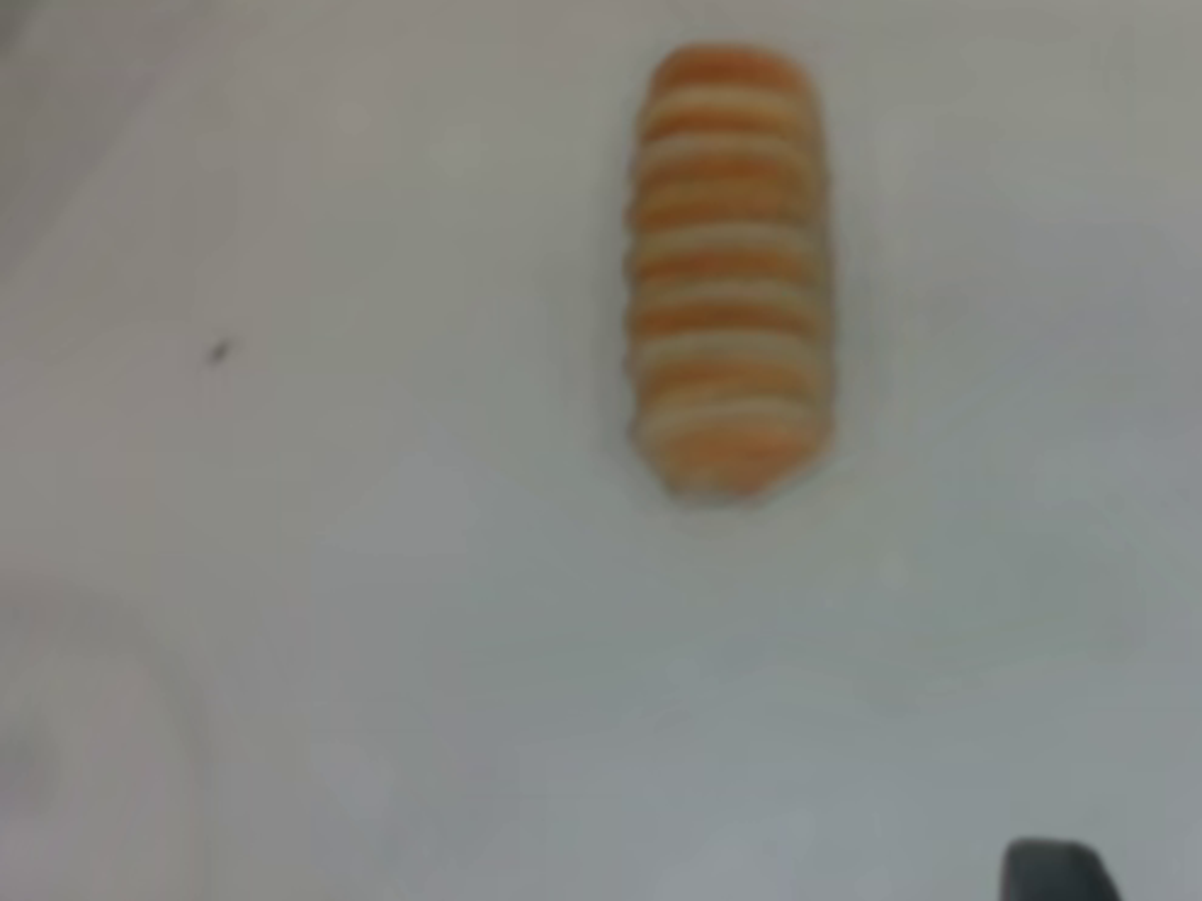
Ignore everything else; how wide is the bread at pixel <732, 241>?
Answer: 6.1cm
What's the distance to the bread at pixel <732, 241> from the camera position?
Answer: 44.0cm
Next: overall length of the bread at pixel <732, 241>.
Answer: 14.1cm
